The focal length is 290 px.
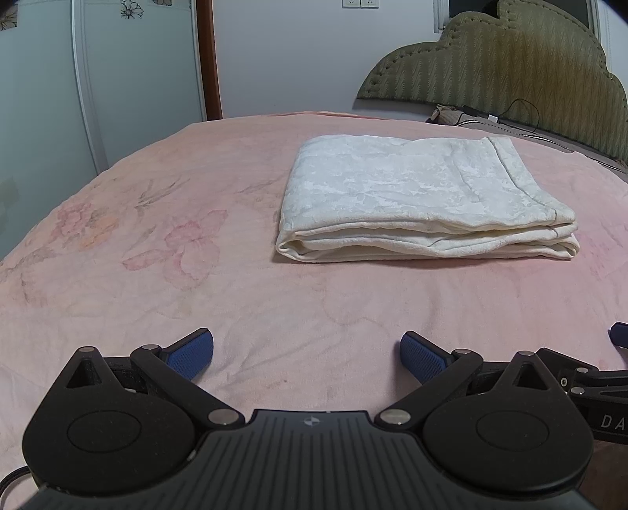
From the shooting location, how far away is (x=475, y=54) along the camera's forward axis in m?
0.929

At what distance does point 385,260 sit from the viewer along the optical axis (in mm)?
203

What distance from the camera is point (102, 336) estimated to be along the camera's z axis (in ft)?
0.476

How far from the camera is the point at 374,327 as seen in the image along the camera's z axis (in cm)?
15.8

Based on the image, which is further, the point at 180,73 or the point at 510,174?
the point at 180,73

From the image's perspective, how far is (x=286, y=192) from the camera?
24.0 cm

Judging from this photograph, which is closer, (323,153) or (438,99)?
(323,153)

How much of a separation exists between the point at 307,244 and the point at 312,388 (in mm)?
94

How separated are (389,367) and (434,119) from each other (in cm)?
131.6

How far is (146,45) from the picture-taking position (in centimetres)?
74.8

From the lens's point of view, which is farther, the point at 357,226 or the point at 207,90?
the point at 207,90

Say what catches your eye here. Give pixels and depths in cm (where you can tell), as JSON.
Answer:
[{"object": "pink bedspread", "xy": [157, 275], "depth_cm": 19.2}, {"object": "green padded headboard", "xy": [510, 71], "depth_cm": 91.9}, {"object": "cream pants", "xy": [424, 204]}]

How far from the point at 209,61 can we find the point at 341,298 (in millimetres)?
1513

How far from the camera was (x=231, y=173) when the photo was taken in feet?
1.094

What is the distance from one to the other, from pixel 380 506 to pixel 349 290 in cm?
14.7

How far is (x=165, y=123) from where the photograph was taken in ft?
3.312

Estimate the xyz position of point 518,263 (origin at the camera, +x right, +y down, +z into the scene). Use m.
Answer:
(0.172, 0.001, 0.197)

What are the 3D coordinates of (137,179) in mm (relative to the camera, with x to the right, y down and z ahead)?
(-234, -112, 335)
